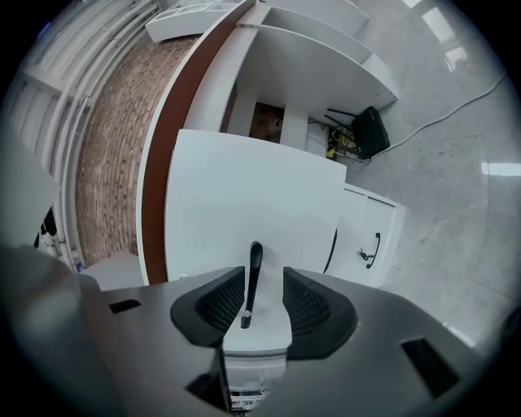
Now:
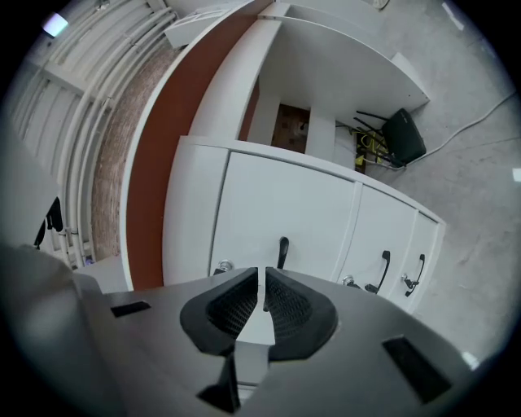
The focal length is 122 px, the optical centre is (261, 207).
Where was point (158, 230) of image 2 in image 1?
[161, 220]
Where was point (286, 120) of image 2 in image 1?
[263, 117]
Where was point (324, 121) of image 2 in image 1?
[297, 119]
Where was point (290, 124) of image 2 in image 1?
[266, 121]
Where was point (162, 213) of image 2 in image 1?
[163, 207]
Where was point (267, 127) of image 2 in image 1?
[244, 125]
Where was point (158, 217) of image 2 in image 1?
[161, 210]
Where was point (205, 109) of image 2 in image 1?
[189, 127]
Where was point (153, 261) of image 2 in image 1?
[158, 243]
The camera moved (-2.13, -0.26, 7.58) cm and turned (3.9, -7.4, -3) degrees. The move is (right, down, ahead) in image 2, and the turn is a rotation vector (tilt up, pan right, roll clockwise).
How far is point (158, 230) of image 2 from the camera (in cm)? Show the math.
Same point in image 1: (161, 220)
Lens distortion: too large to triangulate
Estimated depth: about 13.5 cm
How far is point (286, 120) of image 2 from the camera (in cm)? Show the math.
Same point in image 1: (263, 117)
Lens distortion: too large to triangulate
Estimated depth: about 64.3 cm
